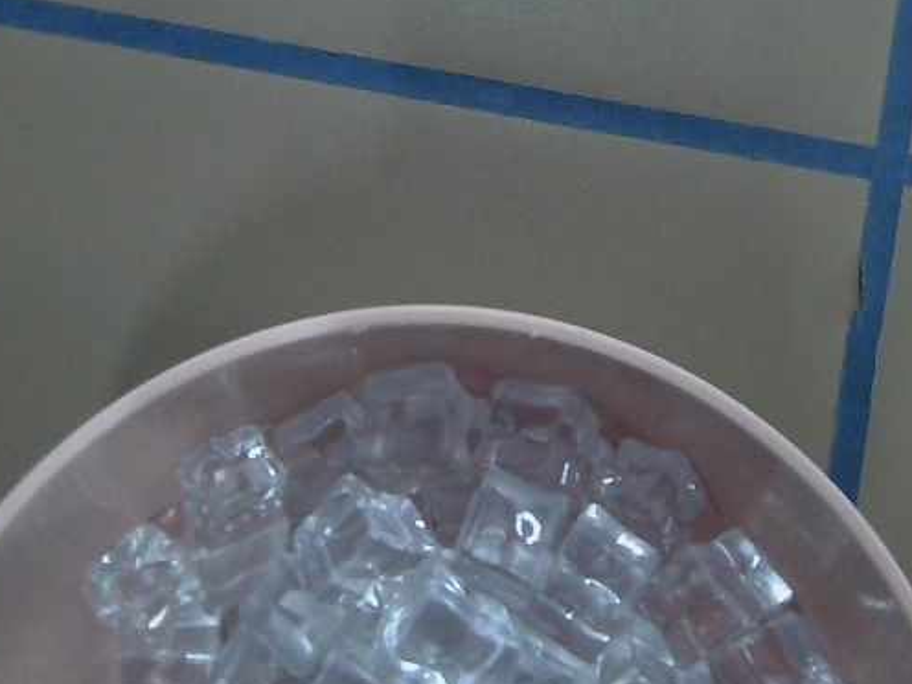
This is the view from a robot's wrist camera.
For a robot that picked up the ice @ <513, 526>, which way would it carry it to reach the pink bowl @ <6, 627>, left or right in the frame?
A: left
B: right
A

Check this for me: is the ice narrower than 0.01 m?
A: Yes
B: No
B

